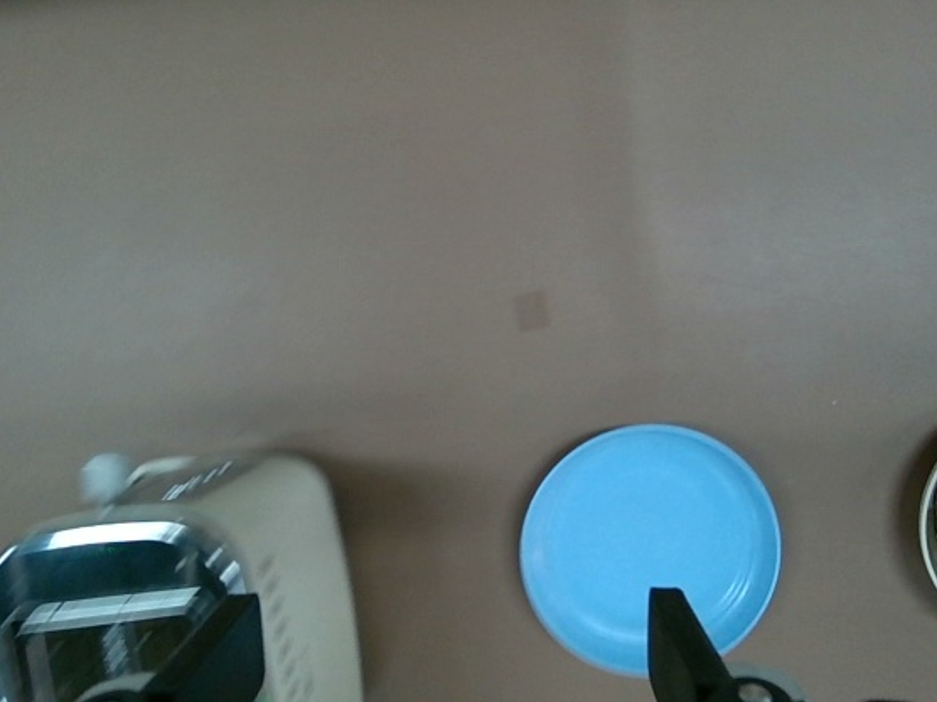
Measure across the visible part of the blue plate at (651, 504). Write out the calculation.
True span ~ 19.9 cm
Edges: (525, 582), (773, 512)
Span in the image = sqrt((773 - 525)**2 + (582 - 512)**2) = 258 px
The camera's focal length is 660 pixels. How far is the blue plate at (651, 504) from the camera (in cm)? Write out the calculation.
Depth = focal length * true span / span in the image = 660 * 19.9 / 258 = 50.9 cm
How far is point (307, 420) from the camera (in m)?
0.527
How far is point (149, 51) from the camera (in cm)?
51.2
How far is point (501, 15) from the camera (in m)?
0.499
